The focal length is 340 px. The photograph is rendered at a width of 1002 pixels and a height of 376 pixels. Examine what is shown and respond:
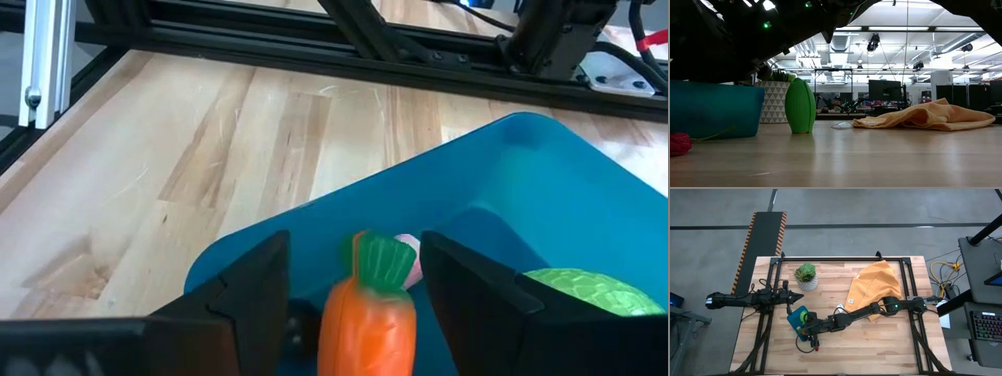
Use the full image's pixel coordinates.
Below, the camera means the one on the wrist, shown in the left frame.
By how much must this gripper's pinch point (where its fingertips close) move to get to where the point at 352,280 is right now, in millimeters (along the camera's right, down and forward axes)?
(-2, 19, 25)

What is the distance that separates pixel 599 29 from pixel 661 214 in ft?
0.576

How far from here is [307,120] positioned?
0.254 metres

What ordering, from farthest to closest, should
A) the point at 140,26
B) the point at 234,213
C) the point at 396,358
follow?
the point at 140,26
the point at 234,213
the point at 396,358

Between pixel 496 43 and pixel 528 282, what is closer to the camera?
pixel 528 282

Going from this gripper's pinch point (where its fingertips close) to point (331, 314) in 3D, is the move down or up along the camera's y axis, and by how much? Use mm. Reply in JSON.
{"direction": "down", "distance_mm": 30}

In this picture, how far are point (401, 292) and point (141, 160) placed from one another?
18.2cm

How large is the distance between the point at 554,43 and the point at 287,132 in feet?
0.698

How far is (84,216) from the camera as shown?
0.189 m

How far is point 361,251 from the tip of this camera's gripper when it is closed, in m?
0.030

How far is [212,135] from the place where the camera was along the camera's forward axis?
237 millimetres

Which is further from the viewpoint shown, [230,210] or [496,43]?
[496,43]

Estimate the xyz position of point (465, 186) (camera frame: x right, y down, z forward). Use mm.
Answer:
(74, 0, 188)

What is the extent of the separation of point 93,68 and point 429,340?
0.314 metres

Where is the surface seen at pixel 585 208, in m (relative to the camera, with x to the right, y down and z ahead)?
(0.126, 0.011, 0.166)

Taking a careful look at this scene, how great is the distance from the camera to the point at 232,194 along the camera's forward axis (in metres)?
0.207

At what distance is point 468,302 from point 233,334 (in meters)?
0.053

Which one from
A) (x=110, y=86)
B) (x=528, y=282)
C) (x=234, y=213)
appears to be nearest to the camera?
(x=528, y=282)

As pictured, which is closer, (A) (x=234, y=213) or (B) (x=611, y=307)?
(B) (x=611, y=307)

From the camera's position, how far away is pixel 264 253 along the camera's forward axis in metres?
0.085

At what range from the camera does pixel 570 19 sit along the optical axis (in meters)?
0.242

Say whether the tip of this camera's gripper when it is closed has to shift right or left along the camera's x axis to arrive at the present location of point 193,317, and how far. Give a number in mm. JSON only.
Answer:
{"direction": "left", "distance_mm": 34}

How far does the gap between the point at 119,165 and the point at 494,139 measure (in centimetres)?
22.1

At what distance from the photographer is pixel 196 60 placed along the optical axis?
0.293 meters

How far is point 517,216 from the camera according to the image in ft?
0.658

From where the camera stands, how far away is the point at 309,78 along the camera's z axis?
0.287 meters

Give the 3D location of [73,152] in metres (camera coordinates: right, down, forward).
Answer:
(-0.167, -0.021, 0.217)
